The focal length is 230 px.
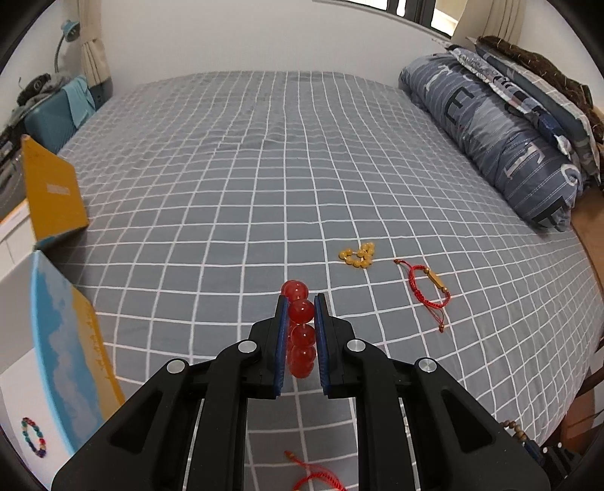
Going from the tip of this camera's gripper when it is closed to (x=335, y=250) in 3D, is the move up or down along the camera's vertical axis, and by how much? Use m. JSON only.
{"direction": "up", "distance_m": 0.032}

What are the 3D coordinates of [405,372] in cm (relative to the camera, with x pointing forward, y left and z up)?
(6.4, -3.5, -4.1)

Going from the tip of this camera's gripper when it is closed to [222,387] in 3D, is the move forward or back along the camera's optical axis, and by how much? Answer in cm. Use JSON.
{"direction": "back", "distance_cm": 7.6}

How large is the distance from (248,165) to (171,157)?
0.19 meters

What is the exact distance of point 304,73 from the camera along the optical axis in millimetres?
772

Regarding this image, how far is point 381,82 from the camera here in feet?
2.76

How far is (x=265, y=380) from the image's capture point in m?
0.06

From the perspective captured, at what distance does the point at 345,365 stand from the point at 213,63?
3.666 feet

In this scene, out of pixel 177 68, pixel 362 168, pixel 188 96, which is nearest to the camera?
pixel 362 168

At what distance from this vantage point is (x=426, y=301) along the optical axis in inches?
9.80

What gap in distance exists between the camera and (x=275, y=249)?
288 mm

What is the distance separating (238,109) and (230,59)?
413 mm

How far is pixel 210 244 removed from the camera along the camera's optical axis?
28.2 centimetres

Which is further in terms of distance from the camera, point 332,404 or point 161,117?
point 161,117

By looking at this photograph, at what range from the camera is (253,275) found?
0.853ft

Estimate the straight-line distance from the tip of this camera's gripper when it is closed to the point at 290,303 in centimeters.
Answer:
1.1

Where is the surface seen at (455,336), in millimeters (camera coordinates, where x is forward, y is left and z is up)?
(225, -191, -109)

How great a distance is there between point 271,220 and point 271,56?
87.3 cm

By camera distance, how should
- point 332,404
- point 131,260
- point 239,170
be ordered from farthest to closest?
point 239,170
point 131,260
point 332,404

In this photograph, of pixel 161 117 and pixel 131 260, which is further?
pixel 161 117

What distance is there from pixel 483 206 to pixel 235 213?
1.785ft

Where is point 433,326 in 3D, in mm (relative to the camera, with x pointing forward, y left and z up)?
(232, -158, -93)

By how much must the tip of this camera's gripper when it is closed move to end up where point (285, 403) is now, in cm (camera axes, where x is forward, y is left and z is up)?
(4.6, 1.3, -10.6)

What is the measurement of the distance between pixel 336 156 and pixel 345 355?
18.44 inches

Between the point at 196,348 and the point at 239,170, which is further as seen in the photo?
the point at 239,170

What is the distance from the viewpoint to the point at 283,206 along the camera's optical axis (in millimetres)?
344

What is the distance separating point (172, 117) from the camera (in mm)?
555
